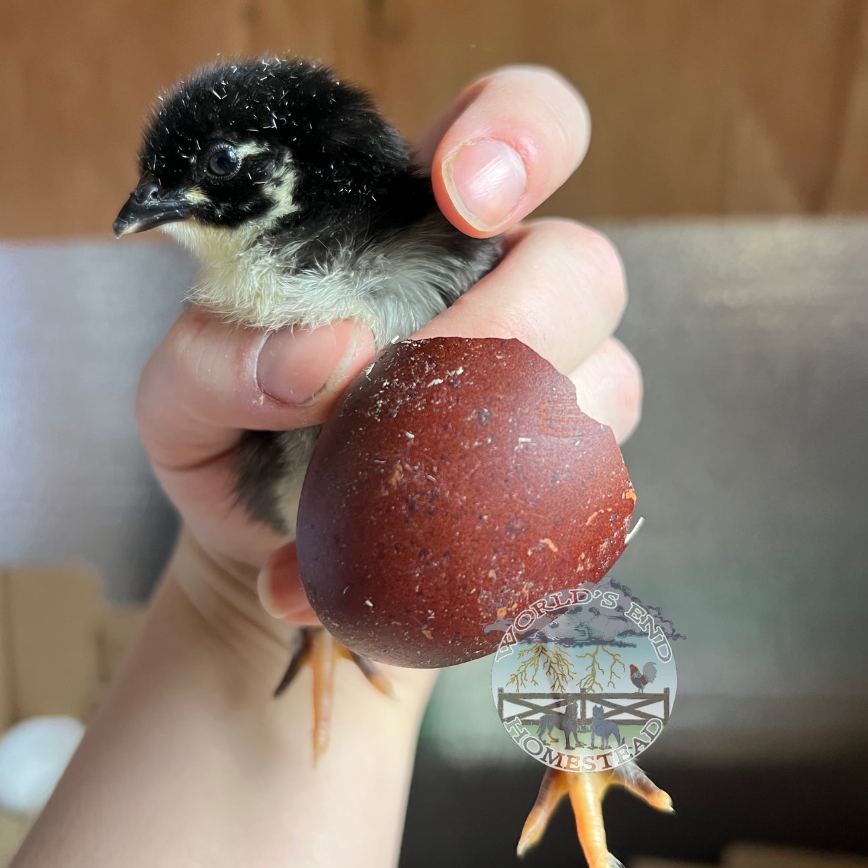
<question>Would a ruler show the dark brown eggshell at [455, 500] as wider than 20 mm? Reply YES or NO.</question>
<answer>YES</answer>
